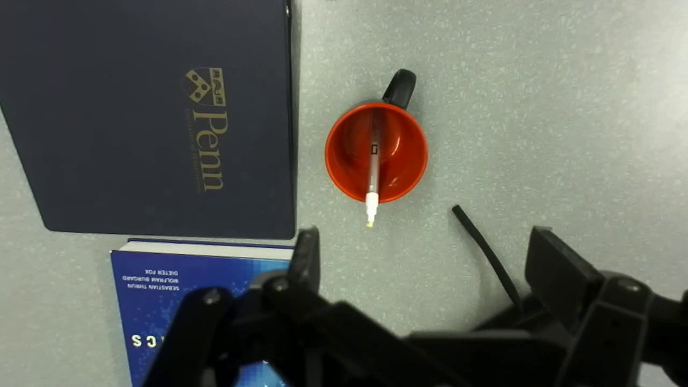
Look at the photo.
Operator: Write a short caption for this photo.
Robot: A marker rests in a mug beside a dark Penn folder and a blue book, with black gripper parts in the foreground.
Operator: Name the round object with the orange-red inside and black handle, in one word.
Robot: Mug
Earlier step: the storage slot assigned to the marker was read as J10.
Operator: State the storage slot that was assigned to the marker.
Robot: Slot J10
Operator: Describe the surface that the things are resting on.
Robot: A light grey speckled tabletop
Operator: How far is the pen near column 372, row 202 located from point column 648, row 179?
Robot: Best guess: 31.7 cm.
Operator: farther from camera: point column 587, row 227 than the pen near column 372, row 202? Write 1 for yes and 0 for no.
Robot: 1
